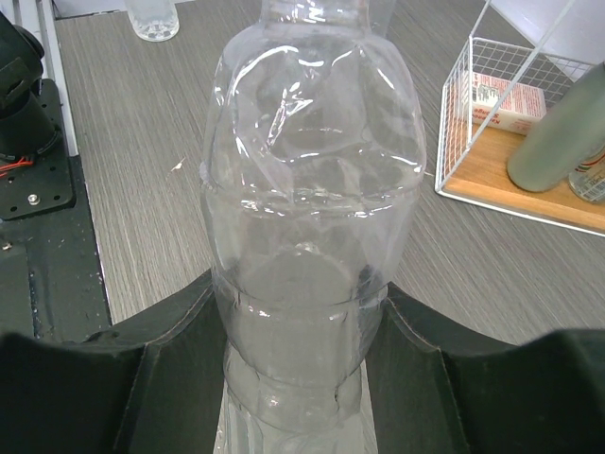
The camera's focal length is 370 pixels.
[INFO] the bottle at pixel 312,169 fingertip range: 7.7 cm
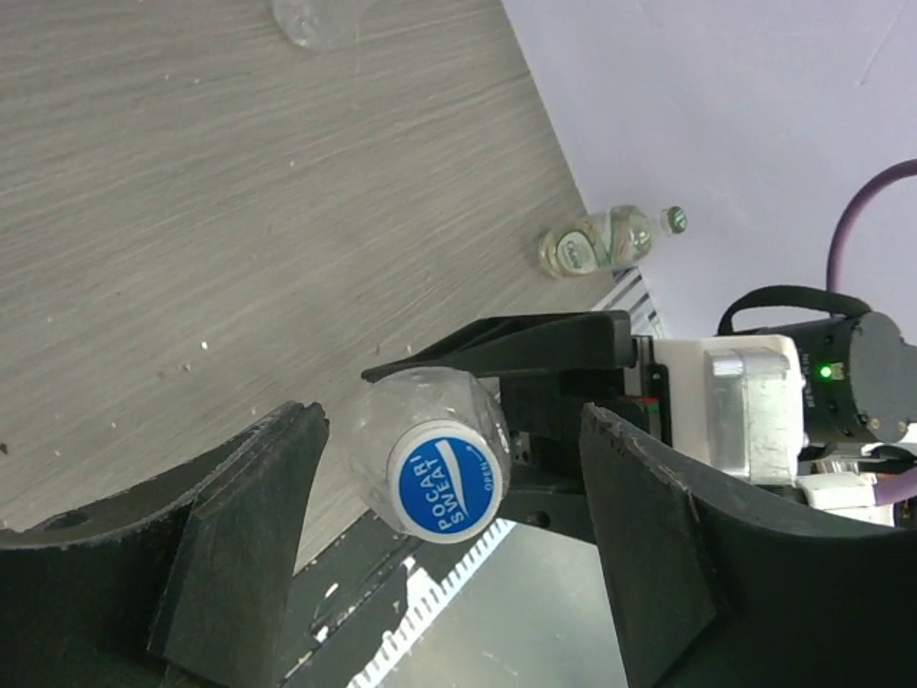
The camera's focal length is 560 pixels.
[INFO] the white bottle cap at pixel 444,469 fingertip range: 1.4 cm
